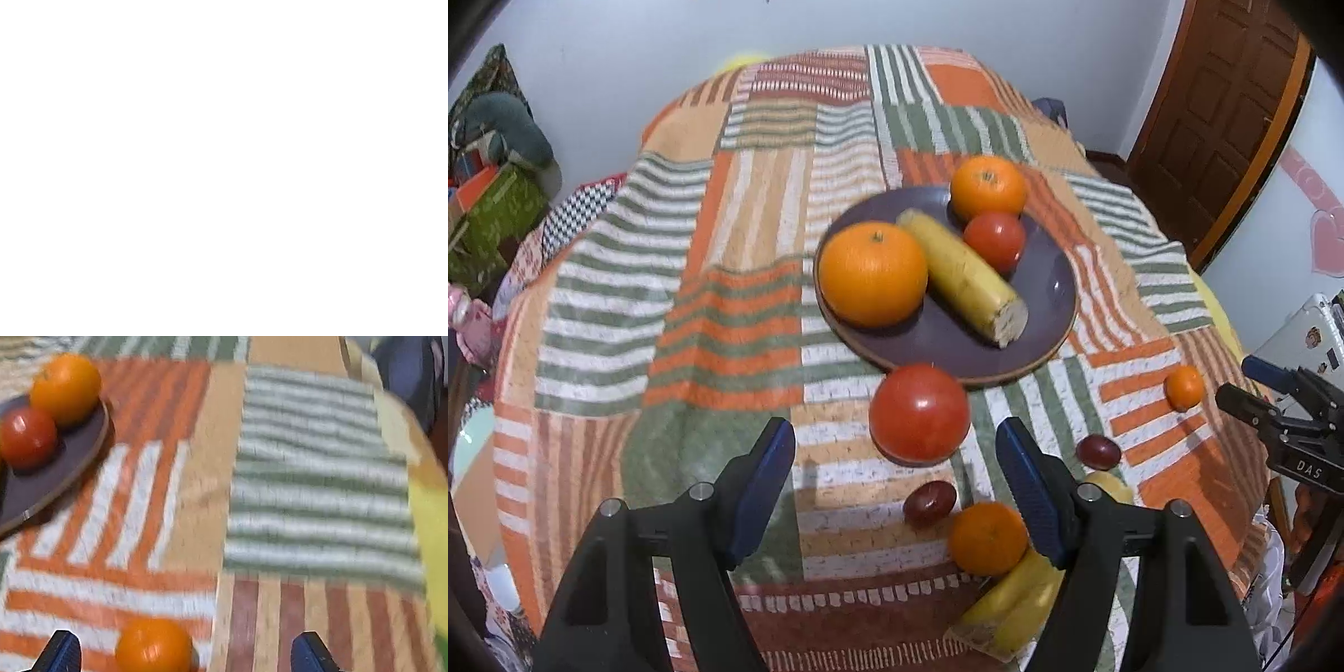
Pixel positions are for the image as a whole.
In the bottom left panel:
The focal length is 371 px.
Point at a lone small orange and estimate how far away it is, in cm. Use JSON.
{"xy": [154, 655], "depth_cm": 14.9}
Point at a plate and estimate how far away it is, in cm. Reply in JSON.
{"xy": [51, 487], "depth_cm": 23.0}
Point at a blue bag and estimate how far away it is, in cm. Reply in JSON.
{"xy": [410, 373], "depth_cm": 101.9}
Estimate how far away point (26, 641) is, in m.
0.17
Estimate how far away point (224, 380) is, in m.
0.32
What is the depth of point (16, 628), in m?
0.18
